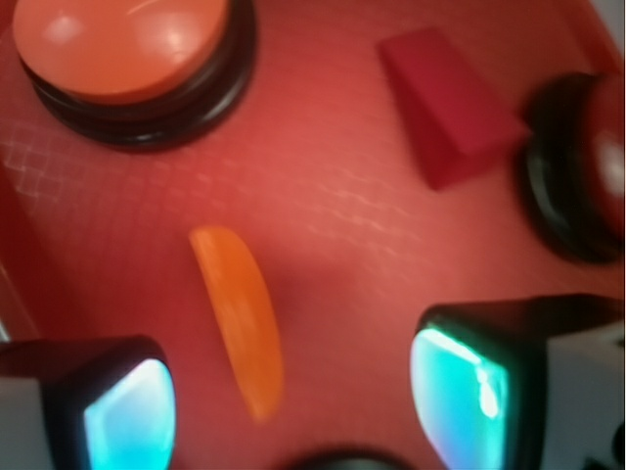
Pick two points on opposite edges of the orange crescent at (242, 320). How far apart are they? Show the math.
Real size ≈ 1.9 cm
Opposite edges: (219, 328), (274, 310)
Apparent size = √((274 − 219)² + (328 − 310)²) = 58 px
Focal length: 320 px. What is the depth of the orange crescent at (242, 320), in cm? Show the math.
Depth = focal length × real size ÷ apparent size = 320 × 1.9 ÷ 58 = 10.5 cm
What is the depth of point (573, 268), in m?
0.139
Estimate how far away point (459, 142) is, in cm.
11.0
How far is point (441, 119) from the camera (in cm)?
11.4
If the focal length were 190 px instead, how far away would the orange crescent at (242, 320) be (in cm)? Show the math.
Depth = focal length × real size ÷ apparent size = 190 × 1.9 ÷ 58 = 6.2 cm
